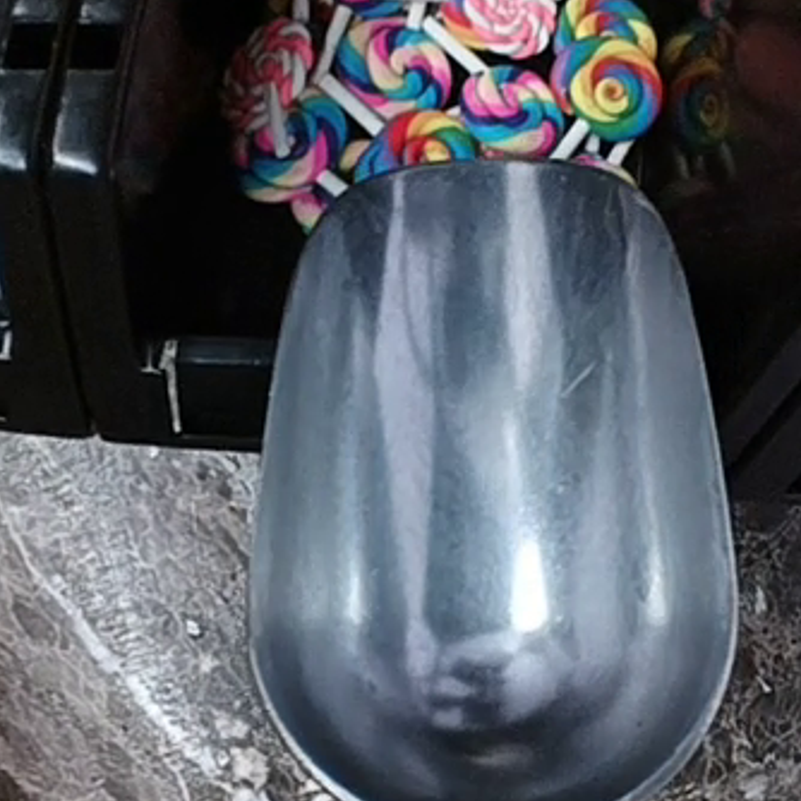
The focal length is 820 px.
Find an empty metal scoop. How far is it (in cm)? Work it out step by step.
Location: (492, 512)
Edges: (253, 576), (732, 576)
Apparent size = 732 - 253 = 479 px
Actual size ≈ 5.7 cm
Depth = focal length × actual size / apparent size = 820 × 5.7 / 479 = 9.8 cm
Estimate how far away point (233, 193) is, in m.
0.16
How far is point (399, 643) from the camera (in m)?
0.09
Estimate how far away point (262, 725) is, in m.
0.21
